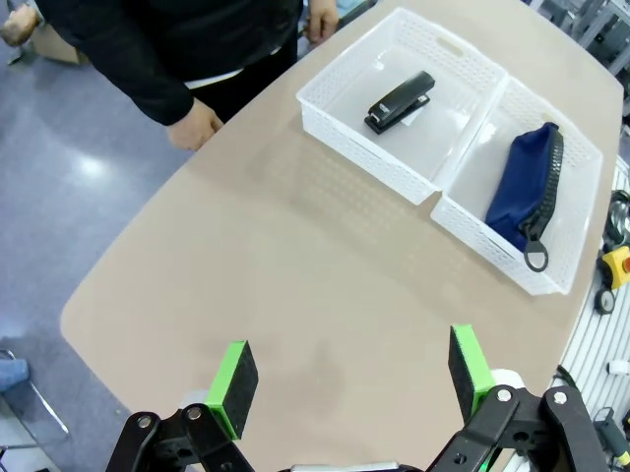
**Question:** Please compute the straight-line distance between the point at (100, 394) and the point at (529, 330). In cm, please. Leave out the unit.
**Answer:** 142.7

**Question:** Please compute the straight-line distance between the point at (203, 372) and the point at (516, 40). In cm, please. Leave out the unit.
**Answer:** 87.0

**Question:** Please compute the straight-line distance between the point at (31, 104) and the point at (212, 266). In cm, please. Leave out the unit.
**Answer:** 211.4

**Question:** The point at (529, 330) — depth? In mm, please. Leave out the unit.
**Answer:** 427

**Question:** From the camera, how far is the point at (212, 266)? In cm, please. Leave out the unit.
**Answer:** 42.2

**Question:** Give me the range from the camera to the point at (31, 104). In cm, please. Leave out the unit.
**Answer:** 154.0

